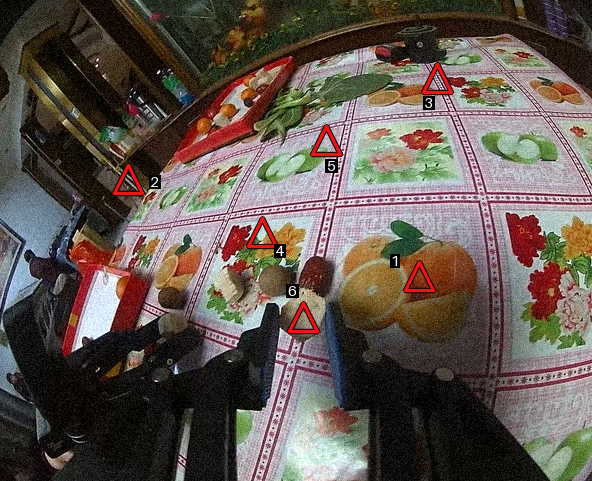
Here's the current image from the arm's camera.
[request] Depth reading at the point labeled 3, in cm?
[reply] 23.8 cm
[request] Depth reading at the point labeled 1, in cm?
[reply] 13.3 cm
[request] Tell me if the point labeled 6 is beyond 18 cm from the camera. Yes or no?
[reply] no
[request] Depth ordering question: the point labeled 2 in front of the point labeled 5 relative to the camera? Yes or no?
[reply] no
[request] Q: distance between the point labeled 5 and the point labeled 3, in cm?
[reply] 20.0 cm
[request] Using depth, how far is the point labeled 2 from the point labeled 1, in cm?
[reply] 236.9 cm
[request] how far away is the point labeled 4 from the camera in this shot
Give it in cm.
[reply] 21.9 cm
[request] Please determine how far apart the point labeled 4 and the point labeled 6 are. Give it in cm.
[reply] 11.6 cm
